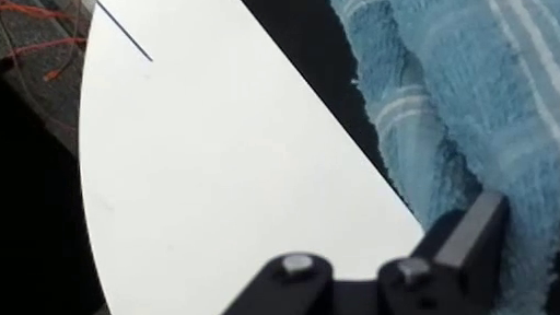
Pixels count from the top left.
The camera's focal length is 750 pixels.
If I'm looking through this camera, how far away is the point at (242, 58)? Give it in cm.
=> 61.2 cm.
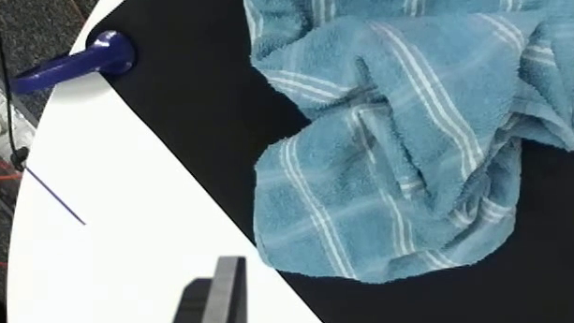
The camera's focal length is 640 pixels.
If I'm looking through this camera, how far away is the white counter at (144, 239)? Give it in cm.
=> 52.0 cm.
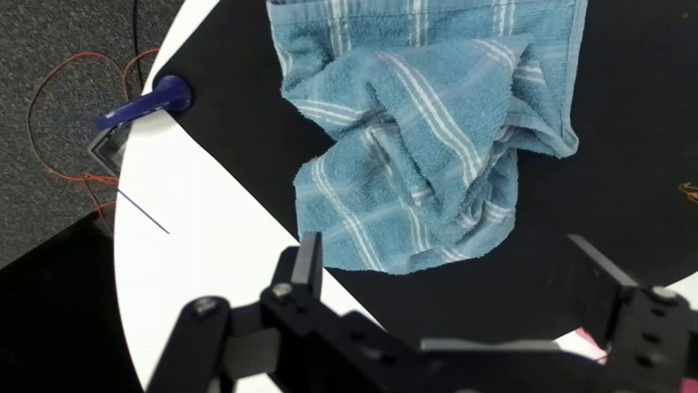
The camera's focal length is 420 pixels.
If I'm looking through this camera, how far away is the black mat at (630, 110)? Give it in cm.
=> 31.9 cm.
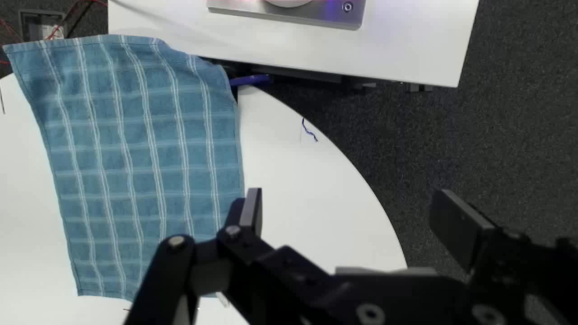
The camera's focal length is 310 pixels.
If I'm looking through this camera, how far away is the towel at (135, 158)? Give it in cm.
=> 61.0 cm.
